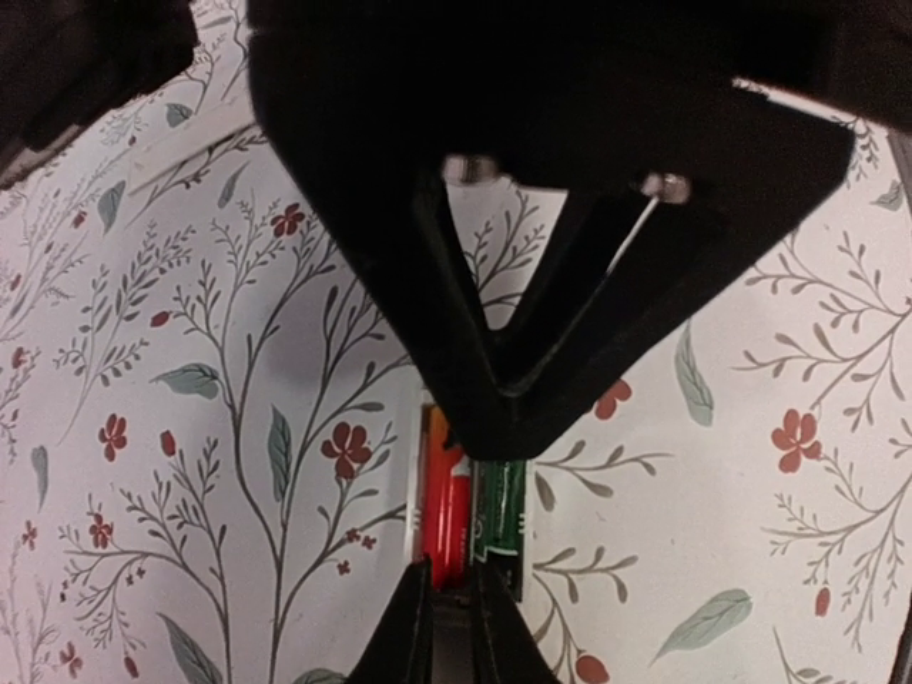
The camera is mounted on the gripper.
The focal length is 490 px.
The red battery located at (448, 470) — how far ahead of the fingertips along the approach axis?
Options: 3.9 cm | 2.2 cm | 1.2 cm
2.2 cm
